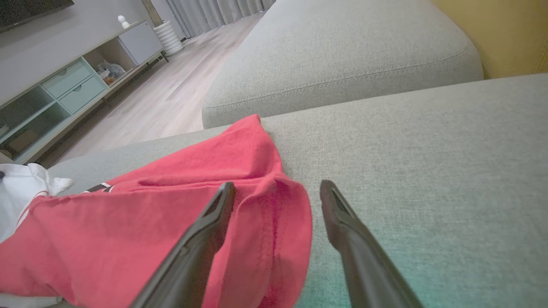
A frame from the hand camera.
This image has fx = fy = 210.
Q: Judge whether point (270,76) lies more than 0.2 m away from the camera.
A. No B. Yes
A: B
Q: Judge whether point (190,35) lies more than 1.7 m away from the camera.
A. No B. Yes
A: B
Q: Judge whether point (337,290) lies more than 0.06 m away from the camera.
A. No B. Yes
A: B
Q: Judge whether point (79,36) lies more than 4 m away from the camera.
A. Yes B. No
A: B
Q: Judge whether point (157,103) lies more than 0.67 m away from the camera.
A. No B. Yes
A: B
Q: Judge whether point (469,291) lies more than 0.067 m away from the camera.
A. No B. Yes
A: B
